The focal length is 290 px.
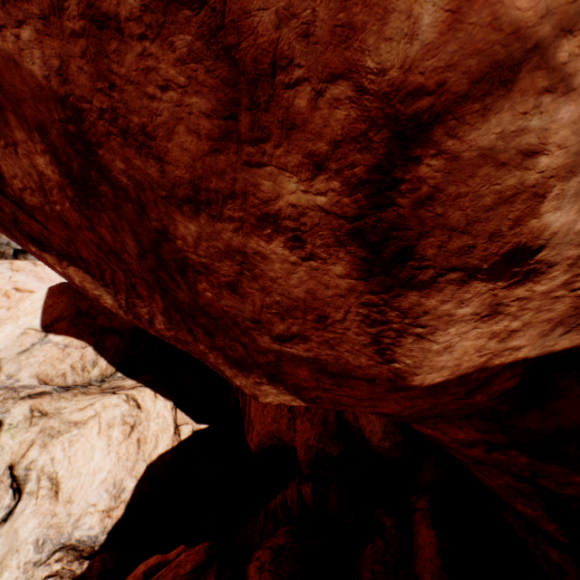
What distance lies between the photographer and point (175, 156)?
1.28 metres

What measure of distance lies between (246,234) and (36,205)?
1.82 metres

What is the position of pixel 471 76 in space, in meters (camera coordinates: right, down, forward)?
(0.50, -0.59, 0.81)

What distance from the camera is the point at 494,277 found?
1.23 m

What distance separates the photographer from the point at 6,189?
6.90 ft

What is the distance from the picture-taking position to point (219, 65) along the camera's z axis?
0.99m

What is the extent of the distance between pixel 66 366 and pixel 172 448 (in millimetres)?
4337

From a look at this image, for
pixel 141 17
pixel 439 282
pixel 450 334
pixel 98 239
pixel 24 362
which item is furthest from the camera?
pixel 24 362

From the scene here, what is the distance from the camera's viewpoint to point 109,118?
128 cm

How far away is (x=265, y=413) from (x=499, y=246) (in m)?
10.1

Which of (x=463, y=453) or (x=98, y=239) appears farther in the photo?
(x=463, y=453)

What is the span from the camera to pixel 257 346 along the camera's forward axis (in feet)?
7.42

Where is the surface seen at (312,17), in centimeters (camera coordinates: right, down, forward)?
(6, -77, 82)

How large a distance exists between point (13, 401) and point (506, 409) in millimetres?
10868

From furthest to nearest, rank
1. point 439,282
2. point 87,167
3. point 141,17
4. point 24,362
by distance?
point 24,362, point 87,167, point 439,282, point 141,17

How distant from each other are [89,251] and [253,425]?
9398mm

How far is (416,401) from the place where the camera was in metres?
2.36

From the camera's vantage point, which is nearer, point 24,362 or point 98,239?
point 98,239

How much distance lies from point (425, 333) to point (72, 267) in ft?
10.6

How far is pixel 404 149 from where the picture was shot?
3.20 feet

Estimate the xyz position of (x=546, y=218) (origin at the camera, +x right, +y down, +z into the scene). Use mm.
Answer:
(921, -255, 1040)

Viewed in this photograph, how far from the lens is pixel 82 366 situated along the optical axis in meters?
9.76

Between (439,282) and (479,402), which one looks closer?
(439,282)
